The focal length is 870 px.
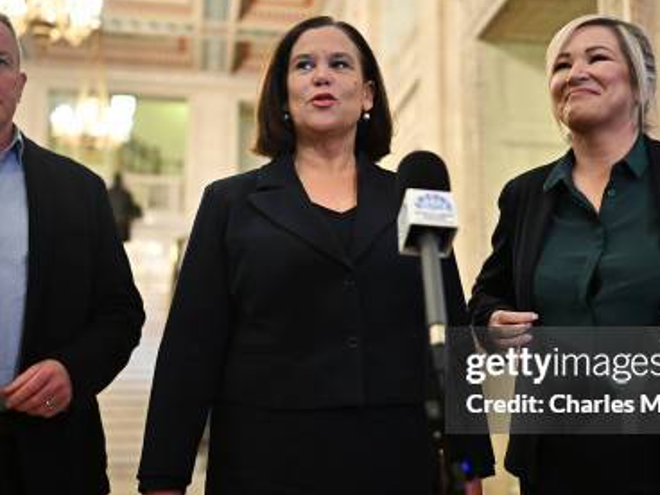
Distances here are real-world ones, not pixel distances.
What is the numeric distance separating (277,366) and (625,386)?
575 millimetres

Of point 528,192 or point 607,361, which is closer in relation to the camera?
point 607,361

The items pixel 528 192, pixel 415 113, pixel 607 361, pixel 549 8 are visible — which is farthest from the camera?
pixel 415 113

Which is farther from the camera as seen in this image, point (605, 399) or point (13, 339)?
point (13, 339)

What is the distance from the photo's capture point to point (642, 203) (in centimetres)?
151

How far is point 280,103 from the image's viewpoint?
1.68m

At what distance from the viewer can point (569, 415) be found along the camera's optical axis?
4.77 ft

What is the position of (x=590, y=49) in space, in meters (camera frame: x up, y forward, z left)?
(0.35, 1.55, -0.47)

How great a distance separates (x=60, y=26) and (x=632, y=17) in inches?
229

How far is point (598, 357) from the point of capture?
1423 millimetres

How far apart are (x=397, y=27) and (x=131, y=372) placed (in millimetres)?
5373

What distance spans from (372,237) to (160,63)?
48.8 ft

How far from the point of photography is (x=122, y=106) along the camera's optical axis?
447 inches

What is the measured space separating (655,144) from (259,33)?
12.3m

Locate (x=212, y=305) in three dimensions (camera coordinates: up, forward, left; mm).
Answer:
(-103, 1545, 208)

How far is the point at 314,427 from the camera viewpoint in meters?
1.44

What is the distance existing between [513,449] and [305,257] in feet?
1.62

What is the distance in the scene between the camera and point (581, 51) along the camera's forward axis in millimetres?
1556

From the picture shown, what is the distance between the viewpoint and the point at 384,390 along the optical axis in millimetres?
1458

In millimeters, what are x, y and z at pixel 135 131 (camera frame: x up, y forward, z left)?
(2753, 20891, 4635)

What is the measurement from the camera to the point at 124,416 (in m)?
9.40

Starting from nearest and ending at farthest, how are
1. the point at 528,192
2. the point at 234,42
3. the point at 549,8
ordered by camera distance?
the point at 528,192
the point at 549,8
the point at 234,42

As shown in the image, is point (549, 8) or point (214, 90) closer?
point (549, 8)
